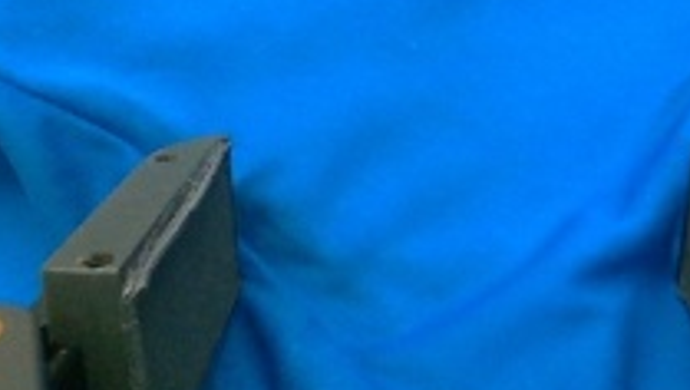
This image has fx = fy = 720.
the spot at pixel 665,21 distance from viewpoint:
126 mm
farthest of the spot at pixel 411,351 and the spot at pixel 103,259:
the spot at pixel 411,351
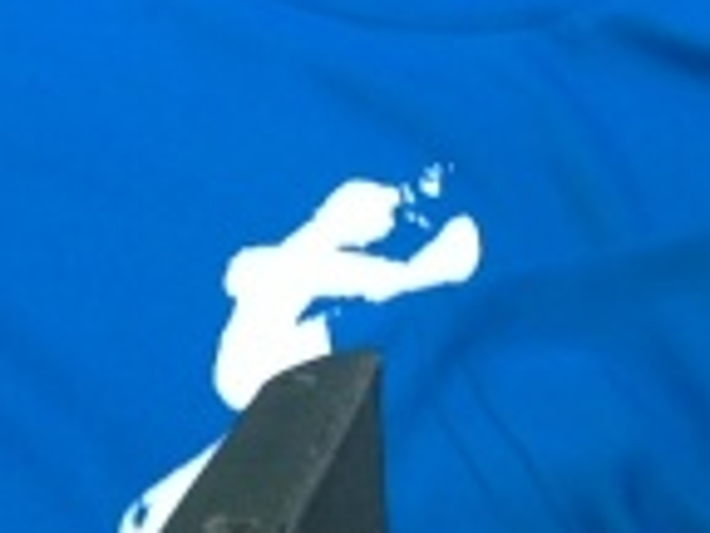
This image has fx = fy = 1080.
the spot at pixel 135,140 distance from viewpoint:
208 mm
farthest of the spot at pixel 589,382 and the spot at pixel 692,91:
the spot at pixel 692,91
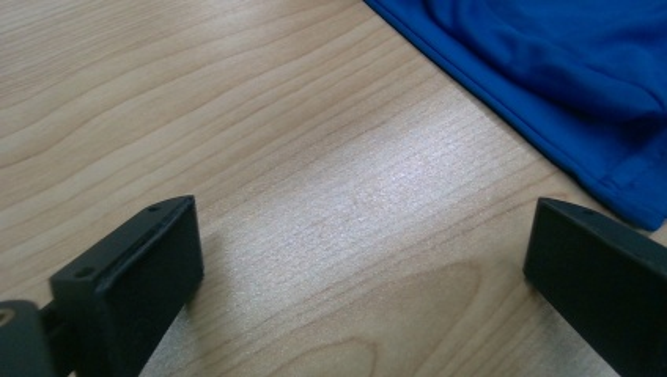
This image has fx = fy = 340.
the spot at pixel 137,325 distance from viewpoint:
61 mm
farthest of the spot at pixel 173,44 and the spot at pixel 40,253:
the spot at pixel 173,44
